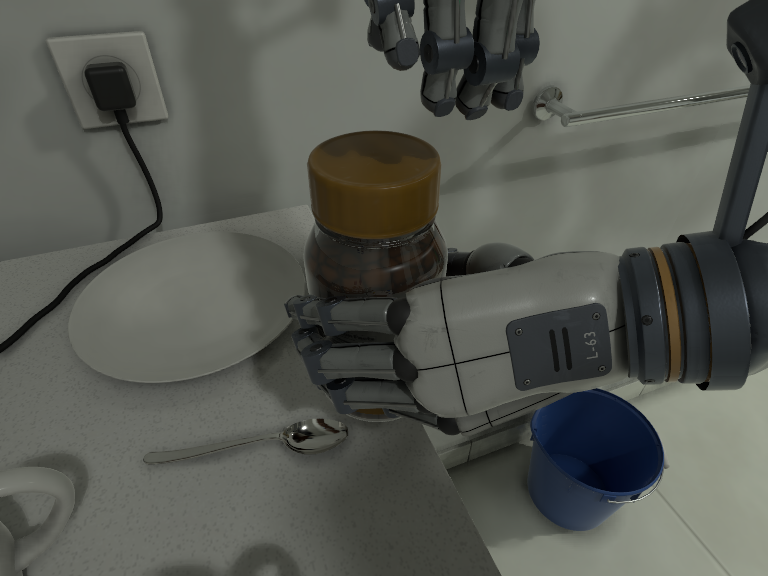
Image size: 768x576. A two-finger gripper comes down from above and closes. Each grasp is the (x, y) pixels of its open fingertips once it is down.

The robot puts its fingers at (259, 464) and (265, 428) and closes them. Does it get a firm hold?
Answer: Yes

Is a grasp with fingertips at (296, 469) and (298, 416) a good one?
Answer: Yes

